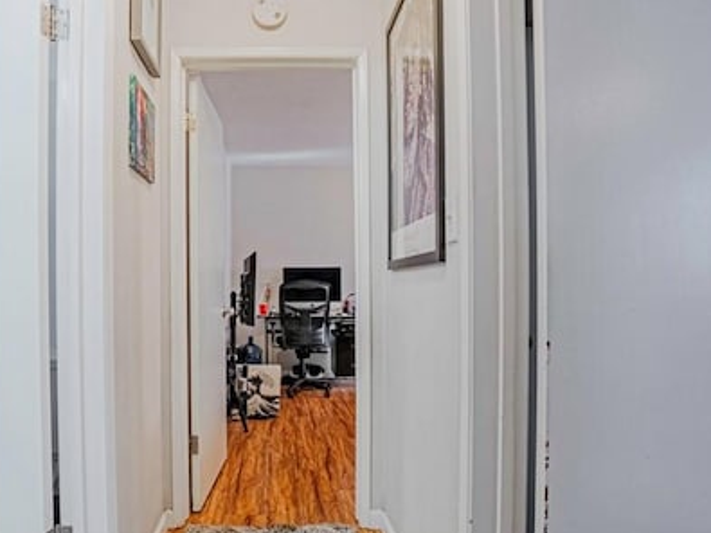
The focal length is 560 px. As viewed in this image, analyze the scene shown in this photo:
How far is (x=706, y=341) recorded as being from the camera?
133 centimetres

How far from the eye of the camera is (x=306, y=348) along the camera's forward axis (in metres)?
5.64

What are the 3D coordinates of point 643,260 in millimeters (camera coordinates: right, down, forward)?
(601, -9, 1301)

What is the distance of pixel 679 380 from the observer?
1315 mm

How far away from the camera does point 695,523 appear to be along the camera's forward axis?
51.8 inches

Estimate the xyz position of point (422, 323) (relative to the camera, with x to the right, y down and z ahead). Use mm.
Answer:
(197, 181, 1798)

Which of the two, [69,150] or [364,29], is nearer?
[69,150]

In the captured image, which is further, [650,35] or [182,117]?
[182,117]

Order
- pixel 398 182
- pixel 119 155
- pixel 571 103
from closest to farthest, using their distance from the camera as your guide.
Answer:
pixel 571 103 < pixel 119 155 < pixel 398 182

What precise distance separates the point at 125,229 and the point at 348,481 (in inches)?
73.5

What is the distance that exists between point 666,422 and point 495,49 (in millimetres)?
903

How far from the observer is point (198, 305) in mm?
2400

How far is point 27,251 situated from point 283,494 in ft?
5.87

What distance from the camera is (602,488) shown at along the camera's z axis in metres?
1.28

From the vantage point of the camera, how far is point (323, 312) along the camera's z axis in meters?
5.69

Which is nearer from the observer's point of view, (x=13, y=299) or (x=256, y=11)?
(x=13, y=299)

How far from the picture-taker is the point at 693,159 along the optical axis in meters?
1.34

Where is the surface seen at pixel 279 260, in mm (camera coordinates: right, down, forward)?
(-904, -67, 6470)

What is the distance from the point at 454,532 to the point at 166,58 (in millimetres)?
2041

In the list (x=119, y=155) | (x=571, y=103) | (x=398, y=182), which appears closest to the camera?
(x=571, y=103)

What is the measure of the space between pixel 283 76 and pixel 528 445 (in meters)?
3.01

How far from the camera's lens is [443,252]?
61.9 inches

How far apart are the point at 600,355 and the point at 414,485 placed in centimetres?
83
